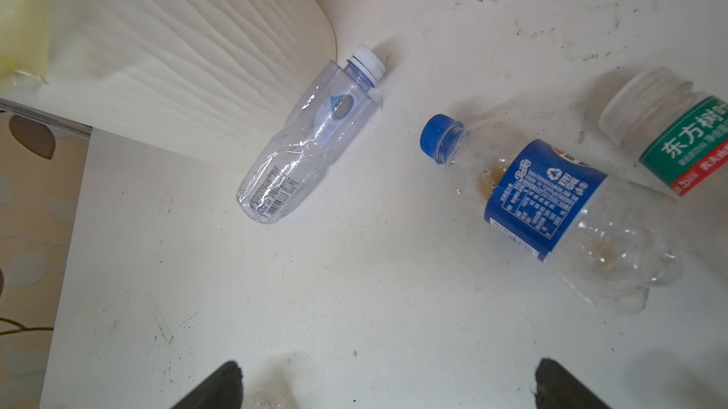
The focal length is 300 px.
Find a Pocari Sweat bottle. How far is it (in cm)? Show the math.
Position in the image: (336, 104)
Opposite edges: (250, 216), (374, 55)
Span in pixels = √((374 - 250)² + (216 - 55)²) = 203 px
Physical span ≈ 18.1 cm
Depth = focal length · physical span / span in pixels = 300 · 18.1 / 203 = 26.7 cm
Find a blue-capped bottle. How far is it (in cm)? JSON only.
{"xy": [582, 218], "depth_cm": 14.7}
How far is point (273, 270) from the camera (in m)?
0.312
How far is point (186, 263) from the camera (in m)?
0.383
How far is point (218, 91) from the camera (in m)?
0.239
